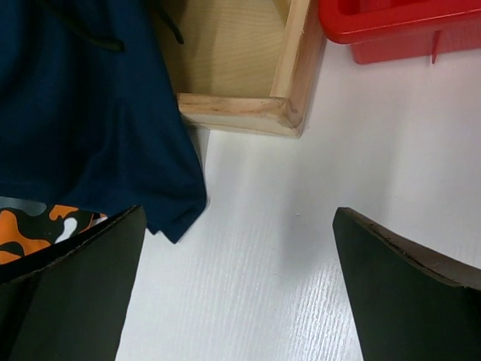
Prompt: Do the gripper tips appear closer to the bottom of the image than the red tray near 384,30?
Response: Yes.

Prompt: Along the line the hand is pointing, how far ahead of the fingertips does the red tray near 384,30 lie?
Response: Approximately 5.1 inches.

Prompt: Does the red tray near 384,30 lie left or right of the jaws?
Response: Should be right.

